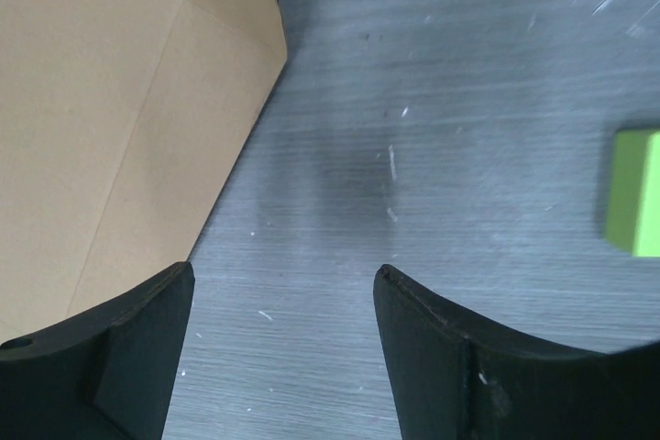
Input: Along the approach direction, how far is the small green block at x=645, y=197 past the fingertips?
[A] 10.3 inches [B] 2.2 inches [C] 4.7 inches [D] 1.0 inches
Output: [D]
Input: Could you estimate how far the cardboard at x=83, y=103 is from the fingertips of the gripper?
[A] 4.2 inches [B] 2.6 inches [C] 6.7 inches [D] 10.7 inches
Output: [C]
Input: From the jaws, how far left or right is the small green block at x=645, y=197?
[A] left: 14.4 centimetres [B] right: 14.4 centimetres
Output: [B]
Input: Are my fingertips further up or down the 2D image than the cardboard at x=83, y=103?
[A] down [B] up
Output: [A]
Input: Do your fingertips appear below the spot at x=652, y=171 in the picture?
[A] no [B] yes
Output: [B]
